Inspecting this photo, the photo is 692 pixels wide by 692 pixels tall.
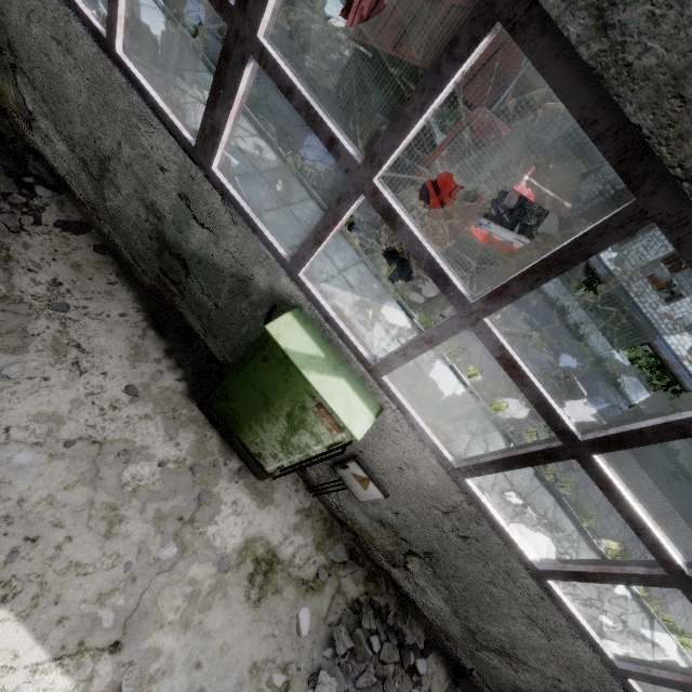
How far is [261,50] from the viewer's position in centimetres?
250

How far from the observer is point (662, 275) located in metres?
22.5

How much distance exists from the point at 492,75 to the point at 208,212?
8.42 metres

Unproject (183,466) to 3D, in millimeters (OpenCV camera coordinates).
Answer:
(-2126, 1575, 4520)

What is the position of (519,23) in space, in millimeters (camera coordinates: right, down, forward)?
(857, -1593, 1708)

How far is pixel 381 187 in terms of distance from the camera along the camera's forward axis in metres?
2.53

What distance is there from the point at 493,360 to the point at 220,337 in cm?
831

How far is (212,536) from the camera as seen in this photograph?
437 cm

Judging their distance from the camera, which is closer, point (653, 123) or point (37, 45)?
point (653, 123)

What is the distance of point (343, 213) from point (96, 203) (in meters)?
4.08

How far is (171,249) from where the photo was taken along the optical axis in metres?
4.30

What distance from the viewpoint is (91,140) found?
4133 mm

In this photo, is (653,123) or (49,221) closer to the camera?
(653,123)

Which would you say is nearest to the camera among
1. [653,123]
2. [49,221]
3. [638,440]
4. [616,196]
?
[653,123]

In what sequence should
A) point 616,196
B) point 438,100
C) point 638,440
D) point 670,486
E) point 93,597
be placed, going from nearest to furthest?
point 438,100 → point 638,440 → point 93,597 → point 616,196 → point 670,486

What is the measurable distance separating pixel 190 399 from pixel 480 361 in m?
7.81

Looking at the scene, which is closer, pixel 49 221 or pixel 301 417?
pixel 301 417

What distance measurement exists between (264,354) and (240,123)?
7.64 m

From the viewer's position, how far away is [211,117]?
9.95ft

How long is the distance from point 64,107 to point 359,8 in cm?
1056

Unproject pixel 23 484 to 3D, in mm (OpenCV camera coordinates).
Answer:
(-3385, 1457, 3629)

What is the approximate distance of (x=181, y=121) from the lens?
3.36 metres

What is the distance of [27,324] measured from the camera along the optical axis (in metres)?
4.24
